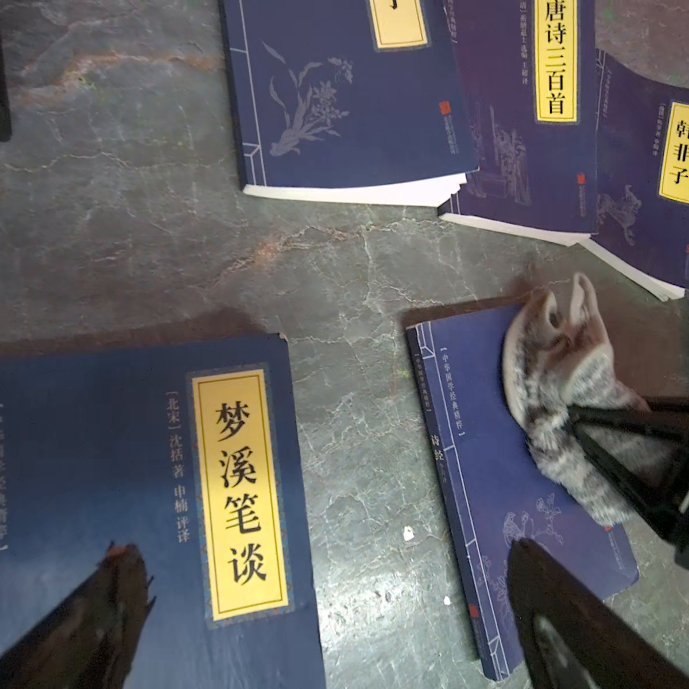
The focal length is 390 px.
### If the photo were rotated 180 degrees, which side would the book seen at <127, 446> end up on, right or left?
Right.

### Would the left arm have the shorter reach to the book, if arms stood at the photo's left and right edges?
Yes.

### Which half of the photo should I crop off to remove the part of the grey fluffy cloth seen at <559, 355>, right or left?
Right.

